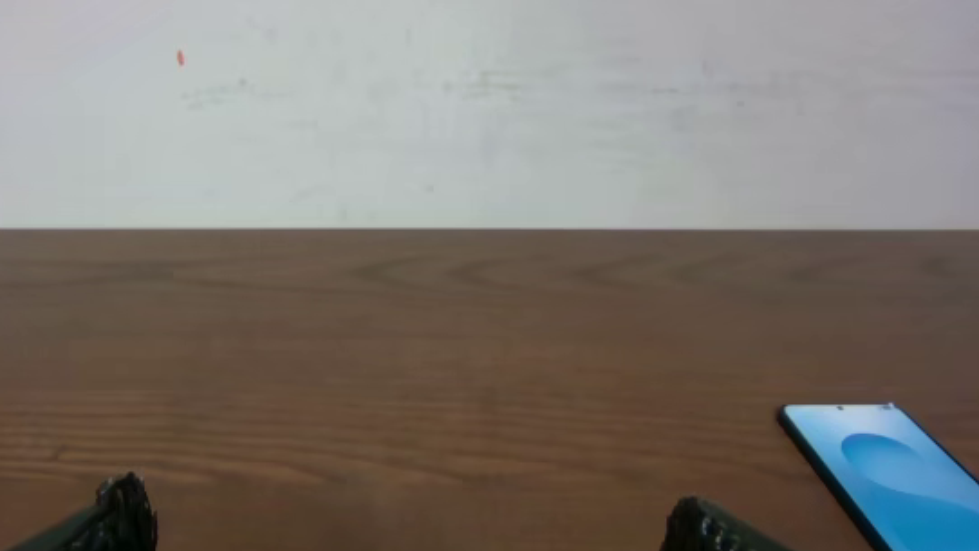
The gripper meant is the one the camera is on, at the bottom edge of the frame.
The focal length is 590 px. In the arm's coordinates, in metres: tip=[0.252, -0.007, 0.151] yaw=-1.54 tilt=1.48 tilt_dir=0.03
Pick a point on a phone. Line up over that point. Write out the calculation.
Phone: pixel (907, 494)
Going straight down, the gripper lands: below the image
Error right in the image: about 0.265 m
Error up in the image: about 0.153 m
Image right, in the arm's axes = (cos(yaw), sin(yaw)) = (cos(-1.54), sin(-1.54)) = (0.031, -1.000)
Image up, in the arm's axes = (-sin(yaw), cos(yaw)) = (1.000, 0.031)
Move = error right * image right + error up * image up = 0.265 * (0.031, -1.000) + 0.153 * (1.000, 0.031) = (0.161, -0.260) m
Goal = tip + move = (0.252, -0.007) + (0.161, -0.260) = (0.413, -0.267) m
Distance to move = sqrt(0.161^2 + (-0.260)^2) = 0.306 m
Already lined up (within 0.02 m)? 0.306 >= 0.02, so no
